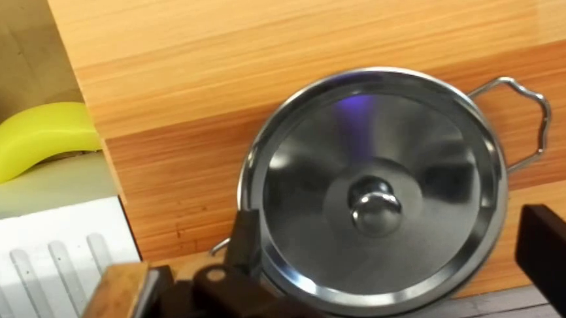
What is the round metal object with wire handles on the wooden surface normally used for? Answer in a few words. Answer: Cooking food
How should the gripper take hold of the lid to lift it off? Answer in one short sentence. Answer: Grip the knob in the middle of the lid and lift it straight up.
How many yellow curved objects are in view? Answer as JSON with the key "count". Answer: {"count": 1}
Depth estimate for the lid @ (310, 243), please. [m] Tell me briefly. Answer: Around 0.192 metres.
